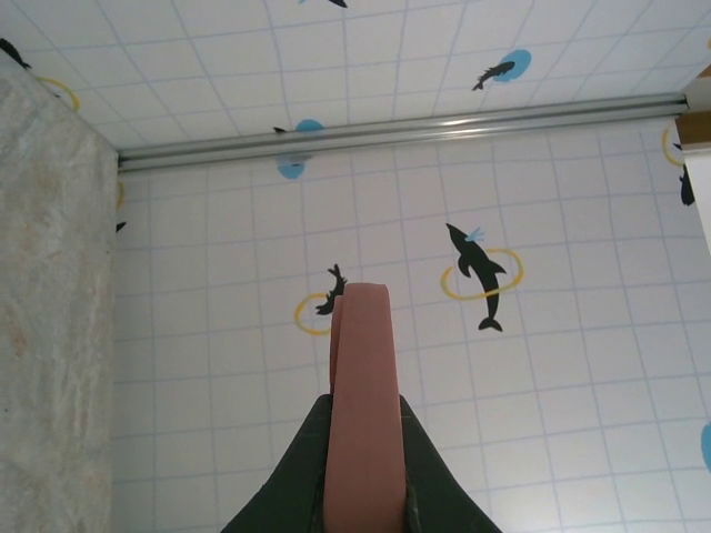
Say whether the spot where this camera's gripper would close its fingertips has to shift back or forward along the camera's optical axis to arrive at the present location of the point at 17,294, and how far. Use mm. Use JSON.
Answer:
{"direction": "forward", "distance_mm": 349}

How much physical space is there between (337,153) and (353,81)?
146 millimetres

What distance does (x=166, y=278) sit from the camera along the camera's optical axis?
0.706 m

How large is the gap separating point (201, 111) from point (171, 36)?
0.152 metres

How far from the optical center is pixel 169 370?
675 millimetres

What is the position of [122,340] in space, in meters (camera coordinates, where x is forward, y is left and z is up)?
(0.683, 0.366, -0.113)

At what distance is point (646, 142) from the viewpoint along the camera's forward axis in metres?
0.743

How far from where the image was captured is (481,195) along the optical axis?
730 mm

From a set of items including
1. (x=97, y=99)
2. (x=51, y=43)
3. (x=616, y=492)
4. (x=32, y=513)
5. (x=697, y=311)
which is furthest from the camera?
(x=697, y=311)

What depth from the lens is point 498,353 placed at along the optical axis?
67.9cm

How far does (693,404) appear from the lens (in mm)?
661

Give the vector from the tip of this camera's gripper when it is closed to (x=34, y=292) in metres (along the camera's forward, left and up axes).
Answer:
(0.374, 0.350, 0.007)

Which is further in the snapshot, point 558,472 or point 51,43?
point 558,472

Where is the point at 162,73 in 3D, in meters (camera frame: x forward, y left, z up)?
(0.558, 0.248, 0.252)

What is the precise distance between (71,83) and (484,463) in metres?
0.775

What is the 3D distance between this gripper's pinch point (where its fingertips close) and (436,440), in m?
0.614

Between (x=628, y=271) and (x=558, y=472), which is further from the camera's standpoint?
(x=628, y=271)

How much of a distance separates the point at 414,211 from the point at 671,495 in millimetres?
573

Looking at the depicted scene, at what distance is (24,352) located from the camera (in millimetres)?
447

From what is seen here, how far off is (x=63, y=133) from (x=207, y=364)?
0.373 m

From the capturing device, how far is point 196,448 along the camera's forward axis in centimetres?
65.1

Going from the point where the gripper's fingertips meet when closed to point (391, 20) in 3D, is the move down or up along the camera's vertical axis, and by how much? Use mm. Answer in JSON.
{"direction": "up", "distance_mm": 327}

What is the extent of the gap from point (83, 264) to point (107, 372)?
5.91 inches

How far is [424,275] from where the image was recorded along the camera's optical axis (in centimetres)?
70.4

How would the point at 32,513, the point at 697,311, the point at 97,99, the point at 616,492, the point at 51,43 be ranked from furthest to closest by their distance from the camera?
1. the point at 697,311
2. the point at 616,492
3. the point at 97,99
4. the point at 51,43
5. the point at 32,513

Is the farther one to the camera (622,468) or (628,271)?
(628,271)

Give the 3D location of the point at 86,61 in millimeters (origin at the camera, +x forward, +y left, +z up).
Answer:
(521, 325, 251)
